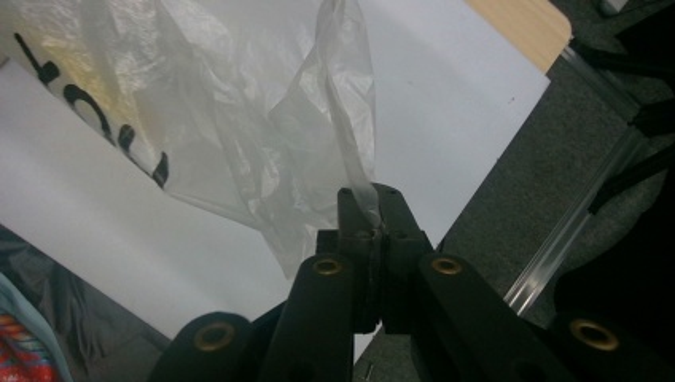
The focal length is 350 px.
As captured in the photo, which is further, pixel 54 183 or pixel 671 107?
pixel 671 107

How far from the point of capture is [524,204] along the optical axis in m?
1.179

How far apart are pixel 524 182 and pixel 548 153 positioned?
0.134 metres

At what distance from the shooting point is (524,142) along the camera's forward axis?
1177 millimetres

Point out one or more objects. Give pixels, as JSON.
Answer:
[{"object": "bag", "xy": [351, 126]}]

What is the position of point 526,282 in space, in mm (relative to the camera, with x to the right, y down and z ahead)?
(642, 313, 1167)

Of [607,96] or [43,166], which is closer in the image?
[43,166]

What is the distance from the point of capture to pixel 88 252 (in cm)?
34.2

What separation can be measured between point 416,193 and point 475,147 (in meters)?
0.093

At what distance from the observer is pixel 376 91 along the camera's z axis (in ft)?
1.293

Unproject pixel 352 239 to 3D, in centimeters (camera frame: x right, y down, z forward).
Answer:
(0.4, 1.2, 8.2)

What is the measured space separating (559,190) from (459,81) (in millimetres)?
1015

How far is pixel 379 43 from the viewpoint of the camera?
0.396 metres

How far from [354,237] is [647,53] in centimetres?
147.4

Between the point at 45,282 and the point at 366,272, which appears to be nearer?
the point at 366,272

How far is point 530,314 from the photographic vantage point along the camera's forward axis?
1155 mm

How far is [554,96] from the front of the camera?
3.908ft

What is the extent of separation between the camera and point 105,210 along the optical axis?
34.6 cm
